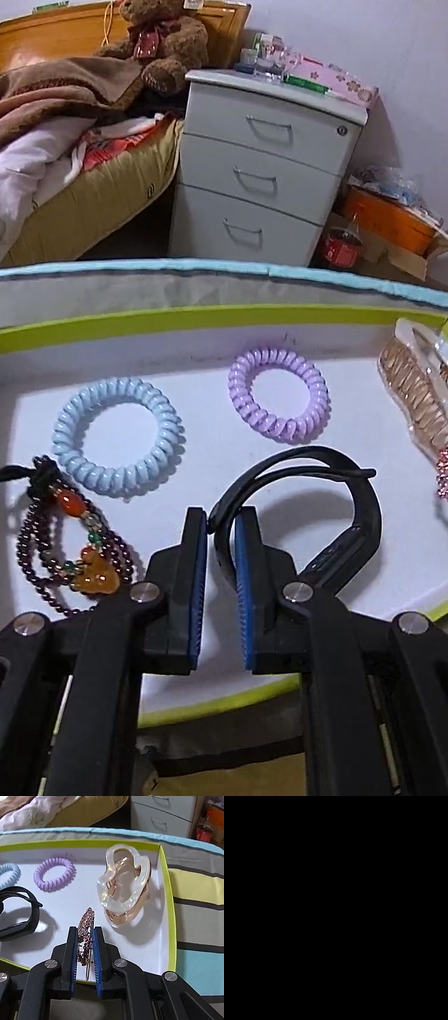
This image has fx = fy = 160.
Query: Give me the range from the camera to the striped cloth located at column 214, row 925. (in mm)
Result: 155 mm
Query: How far does point column 156, row 891 lie from the point of view of this shot, in mm?
Result: 179 mm
Query: The black wristband located at column 16, row 917 further away than the pink rhinestone hair clip located at column 86, row 936? Write 1 for yes and 0 for no.
Result: 1
Query: Check whether the distance from the camera to point column 39, row 881 is below 400 mm. Write 1 for yes and 0 for no.
Result: 1
Query: So how far away from us is point column 8, row 877 in this picture, in mm?
Result: 193 mm
Query: What's the depth of point column 102, row 892 in this frame, in mm?
Result: 133 mm
